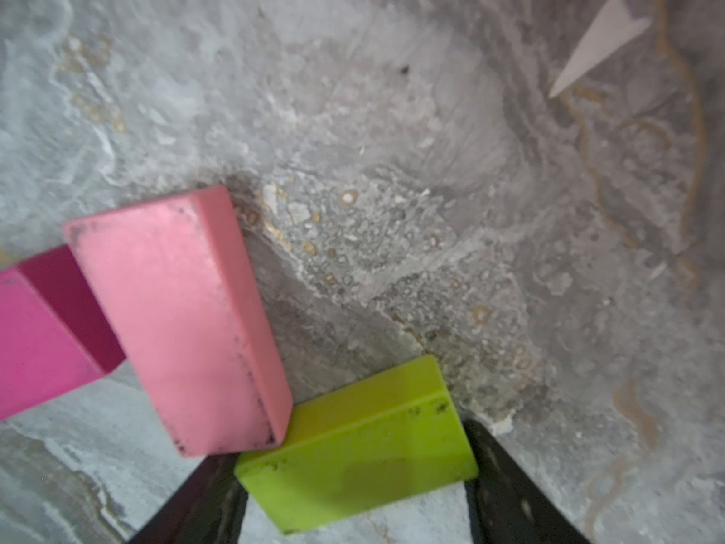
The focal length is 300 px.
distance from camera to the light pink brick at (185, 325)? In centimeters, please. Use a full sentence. The distance between the lens and the light pink brick at (185, 325) is 6.5 centimeters.
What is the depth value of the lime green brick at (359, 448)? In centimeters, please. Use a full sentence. The distance from the camera to the lime green brick at (359, 448) is 7.7 centimeters.
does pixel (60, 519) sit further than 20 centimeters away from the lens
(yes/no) No
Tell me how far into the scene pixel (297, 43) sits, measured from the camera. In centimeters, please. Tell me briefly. The distance between the lens and pixel (297, 43) is 6.0 centimeters.
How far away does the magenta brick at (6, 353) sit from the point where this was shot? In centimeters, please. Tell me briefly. The depth of the magenta brick at (6, 353) is 6.7 centimeters.
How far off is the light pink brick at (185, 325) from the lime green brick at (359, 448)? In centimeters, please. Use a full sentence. The Euclidean distance from the lime green brick at (359, 448) to the light pink brick at (185, 325) measures 5.0 centimeters.
